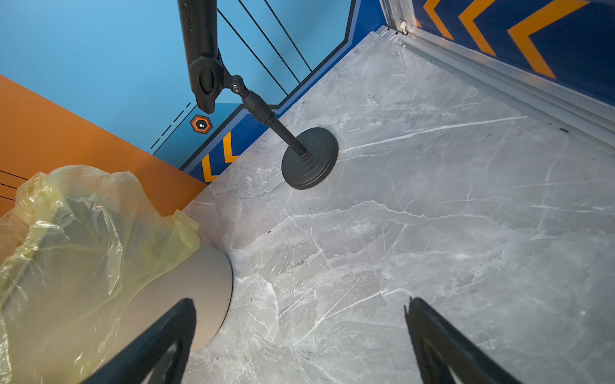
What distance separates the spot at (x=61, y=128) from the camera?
Its depth is about 16.6 inches.

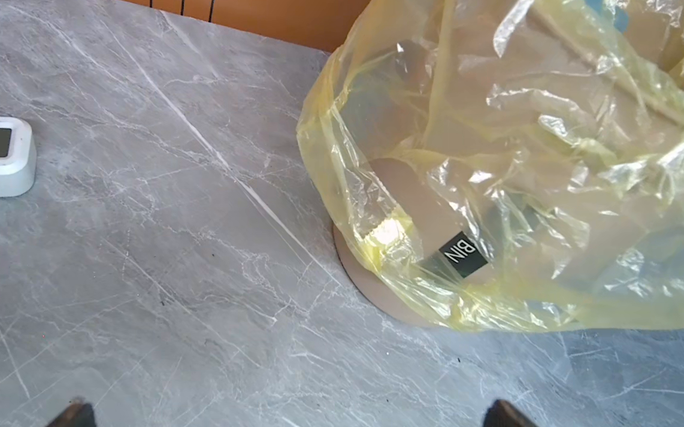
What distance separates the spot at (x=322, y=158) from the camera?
Its depth is about 9.8 inches.

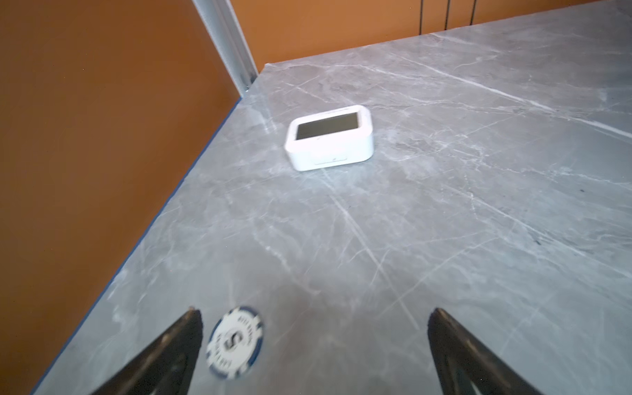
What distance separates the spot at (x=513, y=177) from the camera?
Its depth is about 7.3 inches.

